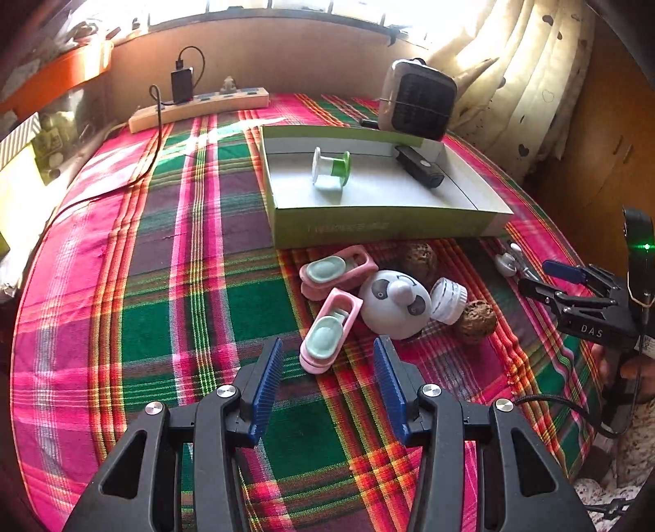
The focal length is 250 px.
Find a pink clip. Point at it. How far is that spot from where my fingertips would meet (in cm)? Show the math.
Where the fingertips would meet: at (327, 343), depth ~ 13.1 cm
Pink clip: at (342, 307), depth ~ 13.0 cm
Ahead = object depth - fingertip depth = 13.0 - 13.1 = -0.1 cm
Right of the fingertips ~ 0.8 cm
Down from the fingertips ~ -1.9 cm
Distance = sqrt(ahead**2 + right**2 + down**2) = sqrt((-0.1)**2 + 0.8**2 + (-1.9)**2) = 2.1 cm
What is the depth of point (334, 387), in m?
0.124
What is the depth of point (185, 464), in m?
0.085
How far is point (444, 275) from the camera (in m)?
0.184
